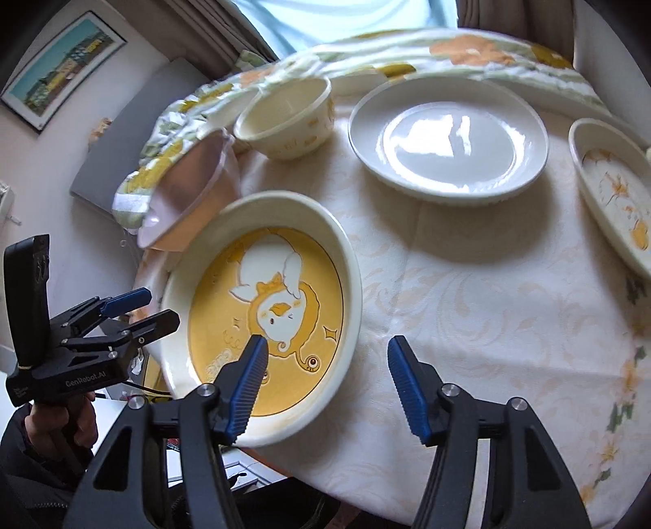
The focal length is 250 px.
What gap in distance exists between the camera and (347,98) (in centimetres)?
24.9

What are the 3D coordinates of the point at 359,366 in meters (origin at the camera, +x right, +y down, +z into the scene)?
(0.021, 0.056, 0.151)

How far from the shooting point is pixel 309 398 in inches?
5.95

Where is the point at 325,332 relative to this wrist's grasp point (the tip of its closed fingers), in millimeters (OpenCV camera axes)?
(-2, -1, 34)

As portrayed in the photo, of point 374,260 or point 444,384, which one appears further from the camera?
point 374,260

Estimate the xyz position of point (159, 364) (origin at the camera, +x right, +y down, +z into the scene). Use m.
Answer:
(-0.197, 0.101, 0.233)

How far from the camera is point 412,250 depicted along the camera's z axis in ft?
0.539

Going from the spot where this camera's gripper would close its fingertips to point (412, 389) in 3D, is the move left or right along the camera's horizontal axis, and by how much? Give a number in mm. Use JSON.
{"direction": "right", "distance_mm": 30}

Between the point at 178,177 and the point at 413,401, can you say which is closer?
the point at 413,401

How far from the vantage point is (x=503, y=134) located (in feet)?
0.530

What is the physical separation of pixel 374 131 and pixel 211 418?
0.256 m

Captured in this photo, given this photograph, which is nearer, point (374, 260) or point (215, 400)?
point (215, 400)

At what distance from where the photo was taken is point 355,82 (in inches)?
9.13

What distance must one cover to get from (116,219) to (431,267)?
1.171 m

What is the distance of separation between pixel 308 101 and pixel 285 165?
8.5cm

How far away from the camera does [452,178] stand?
0.559 ft

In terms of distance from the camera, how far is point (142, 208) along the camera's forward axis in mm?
704

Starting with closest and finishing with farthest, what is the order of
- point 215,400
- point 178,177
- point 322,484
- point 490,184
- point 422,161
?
point 215,400 → point 322,484 → point 490,184 → point 422,161 → point 178,177

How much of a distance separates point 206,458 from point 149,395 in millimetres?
985

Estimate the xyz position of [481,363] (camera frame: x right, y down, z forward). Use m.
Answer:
(0.092, 0.051, 0.122)

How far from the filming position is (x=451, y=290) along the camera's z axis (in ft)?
0.476

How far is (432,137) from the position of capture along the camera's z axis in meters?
0.191

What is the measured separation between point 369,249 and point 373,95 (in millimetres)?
167

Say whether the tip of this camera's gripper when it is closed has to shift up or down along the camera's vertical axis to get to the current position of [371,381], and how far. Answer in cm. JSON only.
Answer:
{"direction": "down", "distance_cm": 2.8}

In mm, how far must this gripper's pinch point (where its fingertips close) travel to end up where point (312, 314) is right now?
46

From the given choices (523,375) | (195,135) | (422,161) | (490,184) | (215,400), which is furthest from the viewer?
(195,135)

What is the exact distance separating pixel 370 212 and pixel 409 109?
14.1cm
